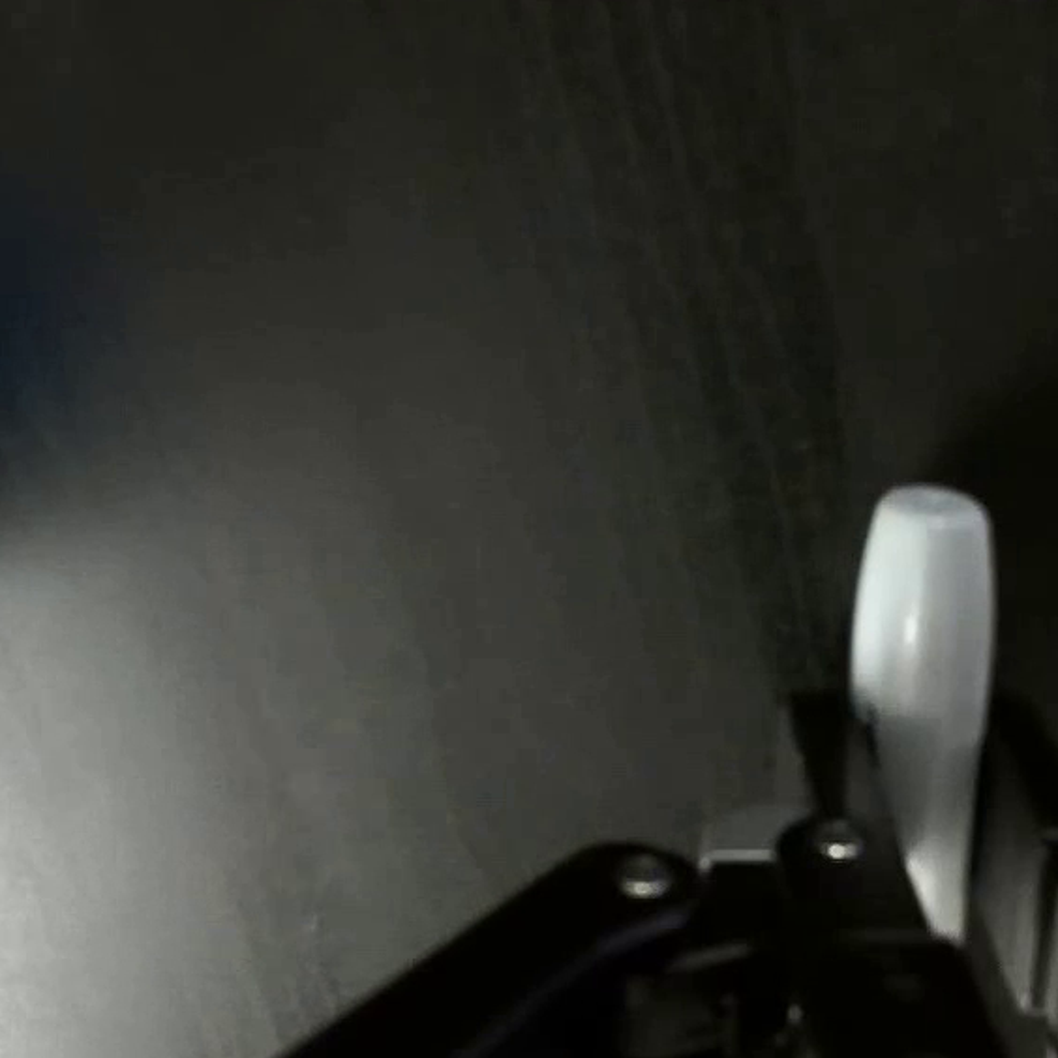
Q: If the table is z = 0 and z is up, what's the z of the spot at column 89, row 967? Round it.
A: Around 0 cm.
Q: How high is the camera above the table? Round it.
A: Around 16 cm.
